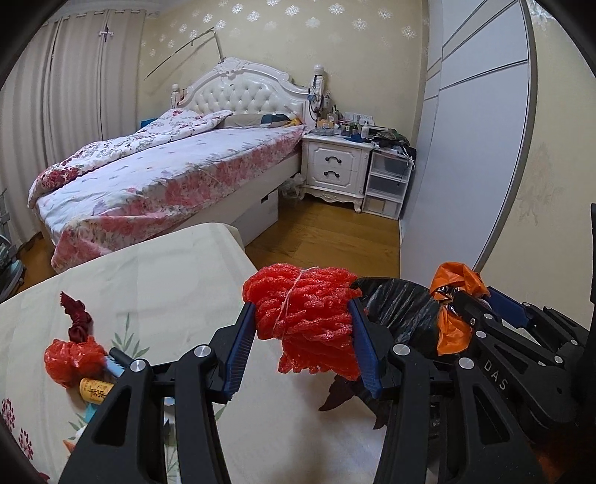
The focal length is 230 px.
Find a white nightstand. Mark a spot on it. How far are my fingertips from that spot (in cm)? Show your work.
Where the fingertips would meet: at (300, 309), depth ≈ 13.1 cm
White nightstand: at (334, 162), depth ≈ 163.1 cm
Ahead = object depth − fingertip depth = 163.1 − 13.1 = 150.0 cm
Right of the fingertips ≈ 25.0 cm
Down from the fingertips ≈ -70.3 cm
Total distance = √(ahead² + right² + down²) = √(150.0² + 25.0² + (-70.3)²) = 167.5 cm
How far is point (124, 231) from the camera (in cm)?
47.5
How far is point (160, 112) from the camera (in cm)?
223.8
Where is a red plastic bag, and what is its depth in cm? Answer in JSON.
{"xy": [301, 306], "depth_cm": 10.6}
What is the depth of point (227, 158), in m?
0.91
